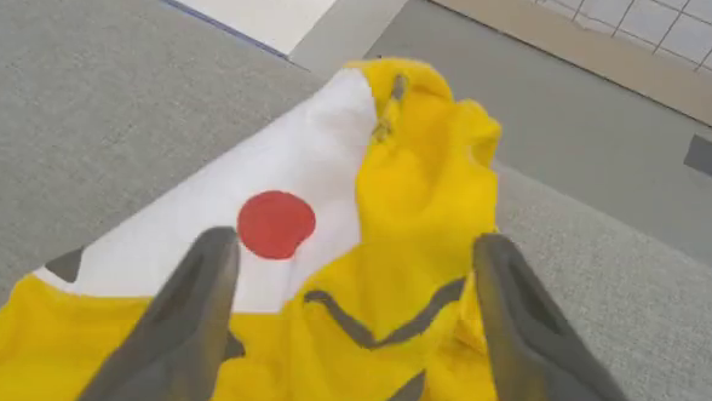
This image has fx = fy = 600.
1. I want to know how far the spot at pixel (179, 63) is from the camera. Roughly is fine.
Approximately 28 cm.
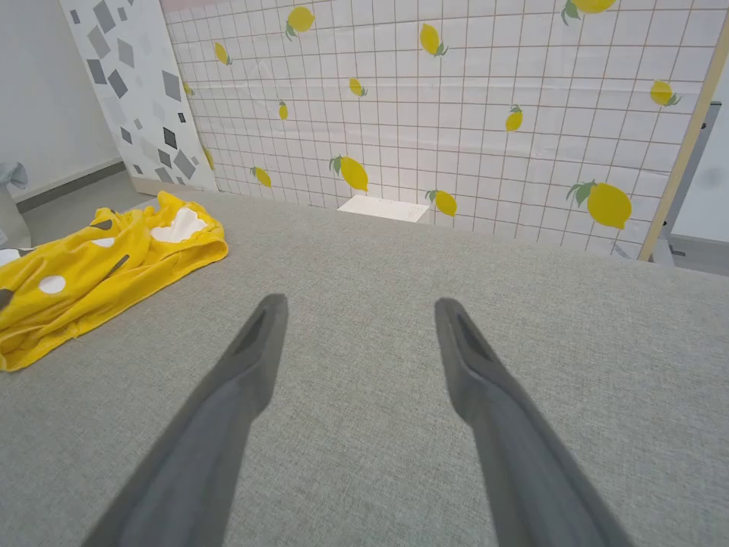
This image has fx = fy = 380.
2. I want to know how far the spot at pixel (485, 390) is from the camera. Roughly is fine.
Approximately 8 cm.
